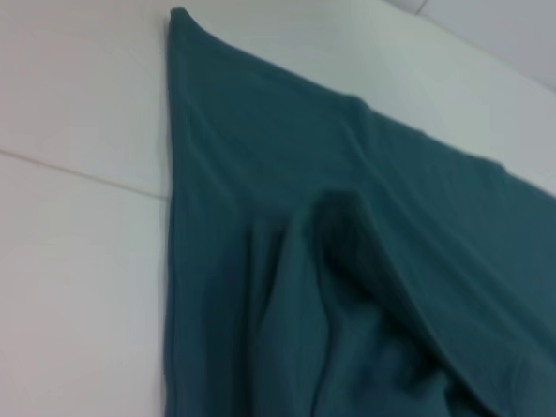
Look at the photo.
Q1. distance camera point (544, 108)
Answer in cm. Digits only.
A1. 89.7

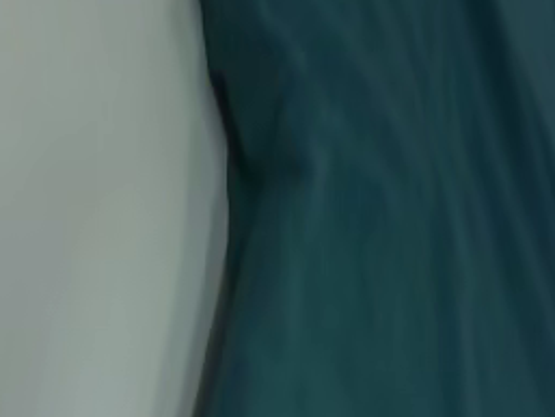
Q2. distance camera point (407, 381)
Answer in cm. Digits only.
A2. 39.3

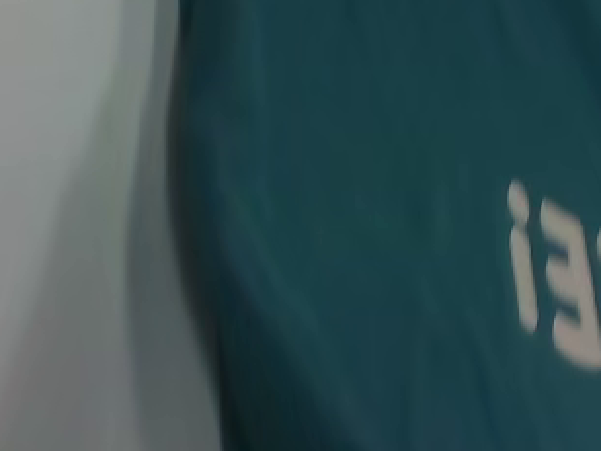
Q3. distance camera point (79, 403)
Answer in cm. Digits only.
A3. 21.9

